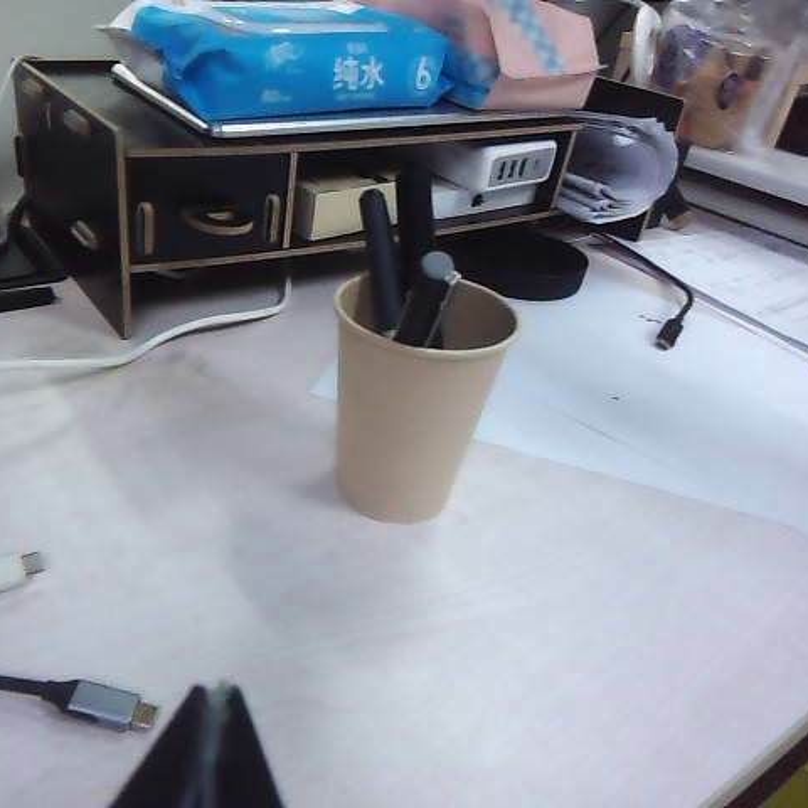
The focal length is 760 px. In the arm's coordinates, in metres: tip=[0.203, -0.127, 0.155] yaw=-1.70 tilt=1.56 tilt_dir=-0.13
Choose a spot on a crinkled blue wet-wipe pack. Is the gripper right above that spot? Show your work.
Crinkled blue wet-wipe pack: pixel (239, 59)
Going straight down, the gripper lands: below the picture
Offset right in the picture: about -0.025 m
Offset up in the picture: about 0.385 m
Picture right, in the arm's axes = (cos(yaw), sin(yaw)) = (cos(-1.70), sin(-1.70)) = (-0.129, -0.992)
Picture up, in the arm's axes = (-sin(yaw), cos(yaw)) = (0.992, -0.129)
Move = offset right * picture right + offset up * picture up = -0.025 * (-0.129, -0.992) + 0.385 * (0.992, -0.129) = (0.385, -0.025) m
New position = tip + move = (0.203, -0.127) + (0.385, -0.025) = (0.588, -0.152) m
Length of the move = sqrt(0.385^2 + (-0.025)^2) = 0.386 m
Lined up (within 0.02 m)? 0.386 >= 0.02, so no
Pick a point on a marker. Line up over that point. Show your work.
Marker: pixel (438, 278)
Going straight down, the gripper lands: below the picture
Offset right in the picture: about 0.056 m
Offset up in the picture: about 0.176 m
Picture right, in the arm's axes = (cos(yaw), sin(yaw)) = (cos(-1.70), sin(-1.70)) = (-0.129, -0.992)
Picture up, in the arm's axes = (-sin(yaw), cos(yaw)) = (0.992, -0.129)
Move = offset right * picture right + offset up * picture up = 0.056 * (-0.129, -0.992) + 0.176 * (0.992, -0.129) = (0.167, -0.078) m
New position = tip + move = (0.203, -0.127) + (0.167, -0.078) = (0.370, -0.205) m
Length of the move = sqrt(0.167^2 + (-0.078)^2) = 0.184 m
Already lined up (within 0.02 m)? 0.184 >= 0.02, so no
